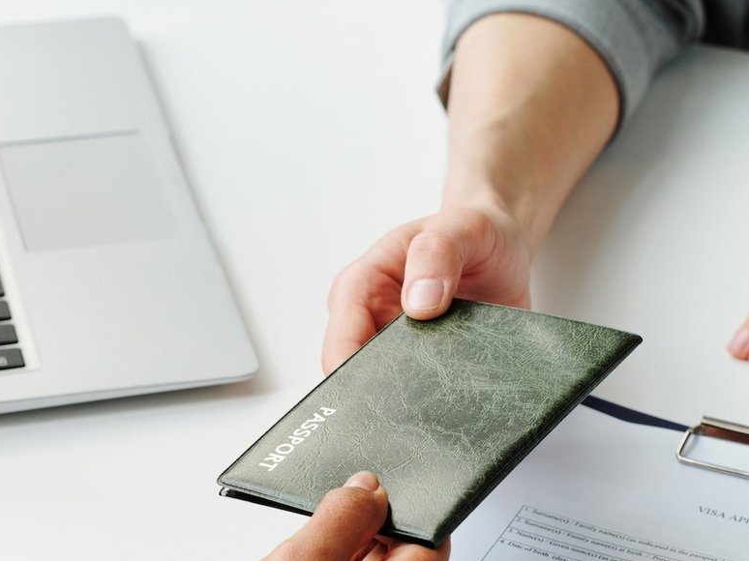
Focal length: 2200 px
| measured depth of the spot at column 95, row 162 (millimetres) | 956 |
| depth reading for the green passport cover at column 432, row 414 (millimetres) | 722 |
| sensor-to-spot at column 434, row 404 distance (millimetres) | 727 |
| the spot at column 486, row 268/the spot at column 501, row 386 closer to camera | spot at column 501, row 386 |
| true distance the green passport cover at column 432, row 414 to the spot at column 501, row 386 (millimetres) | 27 |
